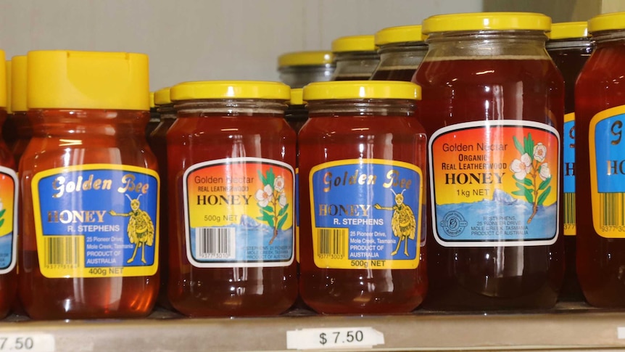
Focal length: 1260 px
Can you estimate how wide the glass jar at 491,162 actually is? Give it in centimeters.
around 7.1 centimeters
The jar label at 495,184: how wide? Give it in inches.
around 2.8 inches
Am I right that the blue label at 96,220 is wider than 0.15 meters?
no
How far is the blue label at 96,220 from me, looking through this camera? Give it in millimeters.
around 667 millimeters
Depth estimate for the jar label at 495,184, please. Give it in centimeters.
around 68.8 centimeters
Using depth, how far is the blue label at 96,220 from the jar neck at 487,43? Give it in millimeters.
around 238 millimeters
